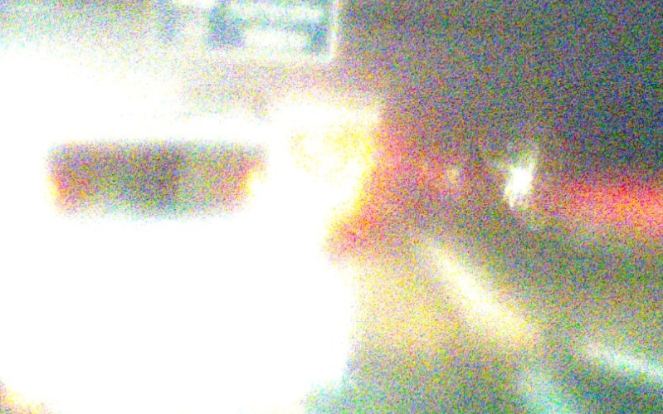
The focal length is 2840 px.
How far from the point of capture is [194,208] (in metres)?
13.6

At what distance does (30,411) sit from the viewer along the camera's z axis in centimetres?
1348

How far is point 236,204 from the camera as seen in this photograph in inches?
535

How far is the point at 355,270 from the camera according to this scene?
13.8m

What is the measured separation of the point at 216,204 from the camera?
13.6 m

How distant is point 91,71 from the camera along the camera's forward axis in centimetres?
1350
